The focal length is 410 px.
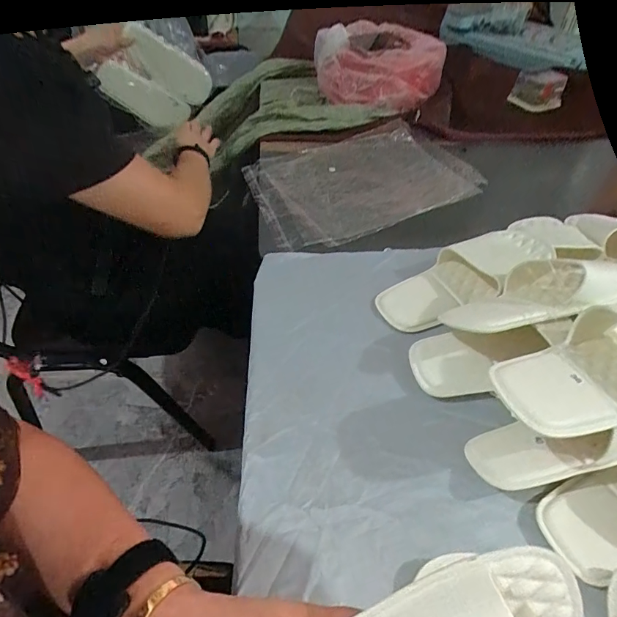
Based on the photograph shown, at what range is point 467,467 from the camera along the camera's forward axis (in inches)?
16.94

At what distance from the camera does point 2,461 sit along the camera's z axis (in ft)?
0.955

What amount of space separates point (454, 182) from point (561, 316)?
435mm

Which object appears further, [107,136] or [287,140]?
[287,140]

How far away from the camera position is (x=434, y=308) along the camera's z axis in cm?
57.4

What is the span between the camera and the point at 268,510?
0.406 m

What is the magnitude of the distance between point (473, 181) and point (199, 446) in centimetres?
94.3

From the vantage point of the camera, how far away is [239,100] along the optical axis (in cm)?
129.8

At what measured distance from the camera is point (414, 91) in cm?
99.2

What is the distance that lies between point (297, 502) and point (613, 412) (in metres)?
0.305

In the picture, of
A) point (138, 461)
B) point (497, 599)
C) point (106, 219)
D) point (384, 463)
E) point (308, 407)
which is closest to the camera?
point (497, 599)

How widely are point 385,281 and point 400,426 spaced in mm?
241

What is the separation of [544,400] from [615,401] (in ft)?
0.219

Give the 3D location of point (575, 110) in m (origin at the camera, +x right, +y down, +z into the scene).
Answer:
(0.662, -0.492, 1.025)

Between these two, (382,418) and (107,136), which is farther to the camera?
(107,136)

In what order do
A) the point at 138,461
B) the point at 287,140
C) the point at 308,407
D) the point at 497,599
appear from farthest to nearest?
1. the point at 138,461
2. the point at 287,140
3. the point at 308,407
4. the point at 497,599

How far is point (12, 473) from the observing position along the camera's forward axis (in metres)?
0.295

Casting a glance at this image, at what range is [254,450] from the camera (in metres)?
0.453

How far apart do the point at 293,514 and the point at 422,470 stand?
0.141 meters

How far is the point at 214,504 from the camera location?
1.029m

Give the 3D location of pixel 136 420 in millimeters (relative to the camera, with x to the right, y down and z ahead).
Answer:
(-490, 319, 1179)

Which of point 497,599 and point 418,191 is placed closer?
point 497,599

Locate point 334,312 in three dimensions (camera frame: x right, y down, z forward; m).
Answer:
(0.038, 0.006, 0.598)
